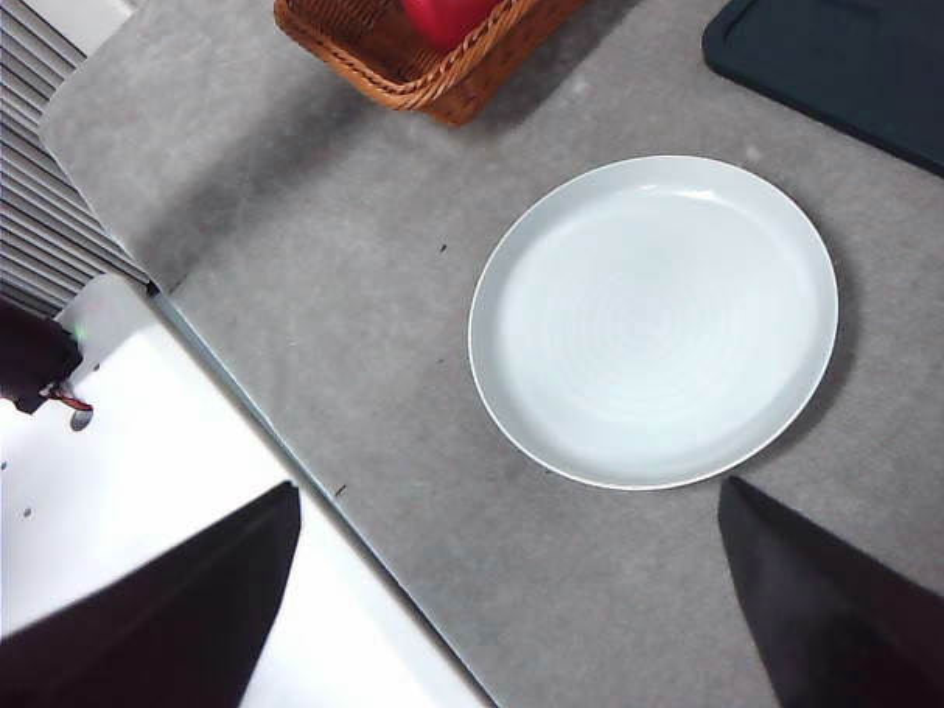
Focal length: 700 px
How far would the fingers have to move in a straight line to touch the dark tray at (x=879, y=47)? (Unit: centimetres) Digits only.
37.6
how far to the plate at (x=655, y=307) from the fingertips
(Unit: centimetres) Digits only.
26.1
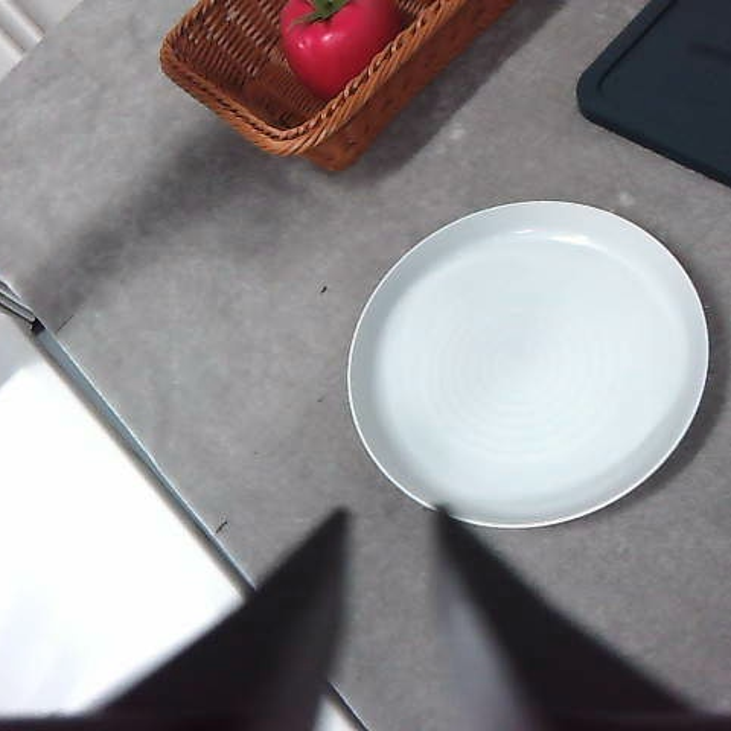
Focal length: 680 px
How far would the fingers have to move in a straight line to touch the plate at (x=530, y=349)? (Unit: centimetres) Digits only.
26.0
how far to the tomato at (x=331, y=37) from the fingertips
(Unit: centimetres) Digits only.
39.7
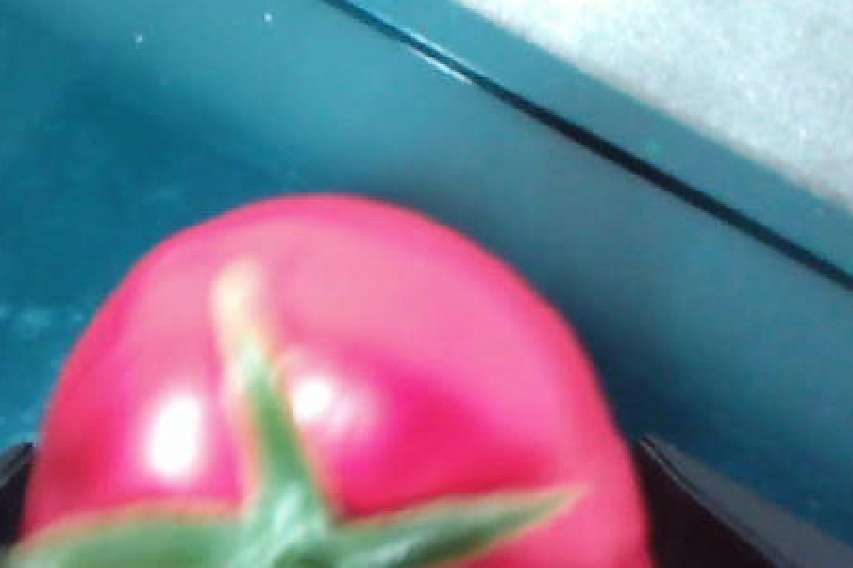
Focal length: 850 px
How far would the fingers have to move in a straight line to touch the tomato at (x=333, y=487)? (Unit: centimetres) Digits only.
4.4
how far to the dark tray at (x=127, y=50) from the fingertips
(Unit: centimetres) Digits only.
8.9
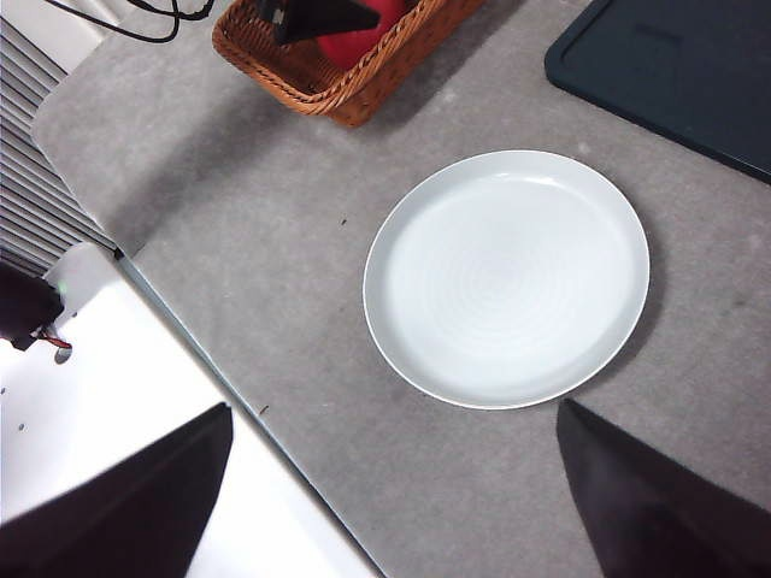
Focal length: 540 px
How far would the fingers have to move in a straight line to touch the dark tray at (x=681, y=66)? (Unit: centimetres) Digits only.
37.6
how far to the glossy red tomato at (x=343, y=48) from the fingertips
(Unit: centimetres) Digits only.
40.5
